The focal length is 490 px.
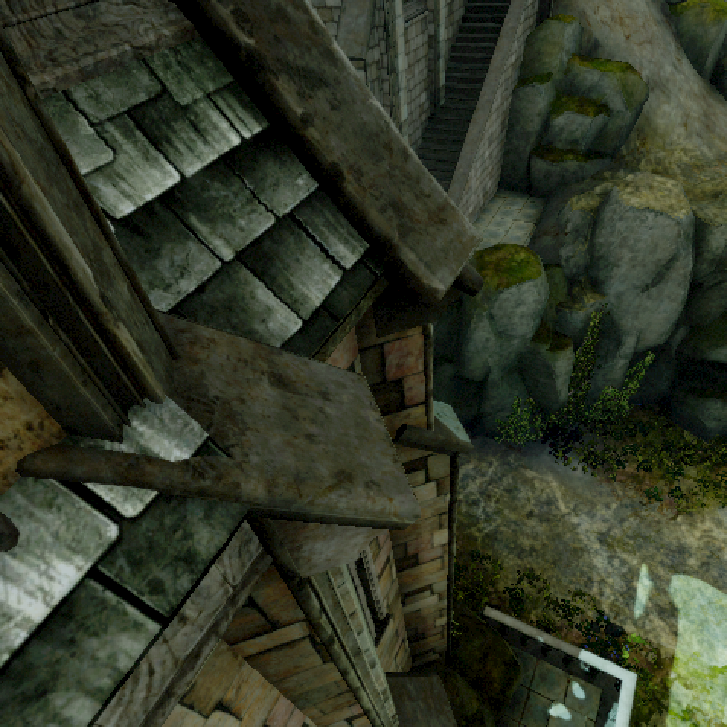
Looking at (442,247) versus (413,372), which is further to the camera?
(413,372)

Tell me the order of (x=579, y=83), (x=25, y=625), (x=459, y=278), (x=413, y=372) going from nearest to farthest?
(x=25, y=625) < (x=459, y=278) < (x=413, y=372) < (x=579, y=83)

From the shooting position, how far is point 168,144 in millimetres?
2741

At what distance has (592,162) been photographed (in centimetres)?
1818

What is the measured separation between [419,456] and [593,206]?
46.8 feet

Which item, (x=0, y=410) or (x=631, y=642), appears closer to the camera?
(x=0, y=410)

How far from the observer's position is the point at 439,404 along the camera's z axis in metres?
5.63

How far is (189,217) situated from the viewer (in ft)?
8.86

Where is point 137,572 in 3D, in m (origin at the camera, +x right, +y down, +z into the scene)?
(-0.66, 0.62, 1.41)

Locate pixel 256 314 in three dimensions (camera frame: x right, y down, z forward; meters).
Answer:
(-0.58, -0.26, 2.75)

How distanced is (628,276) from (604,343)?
264 cm

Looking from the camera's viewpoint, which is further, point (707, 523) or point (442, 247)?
point (707, 523)

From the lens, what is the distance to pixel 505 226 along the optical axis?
18166 mm

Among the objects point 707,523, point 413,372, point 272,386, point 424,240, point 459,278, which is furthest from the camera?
point 707,523

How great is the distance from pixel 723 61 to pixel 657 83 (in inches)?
210

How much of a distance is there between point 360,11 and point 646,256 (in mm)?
10613

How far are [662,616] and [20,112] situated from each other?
1741 centimetres

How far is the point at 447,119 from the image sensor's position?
709 inches

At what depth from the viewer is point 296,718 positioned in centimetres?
382

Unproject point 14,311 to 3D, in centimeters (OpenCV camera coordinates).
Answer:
(-78, -11, 114)

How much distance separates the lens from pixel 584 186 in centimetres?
1798

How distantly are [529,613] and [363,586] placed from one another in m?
9.95

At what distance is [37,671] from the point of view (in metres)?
1.22
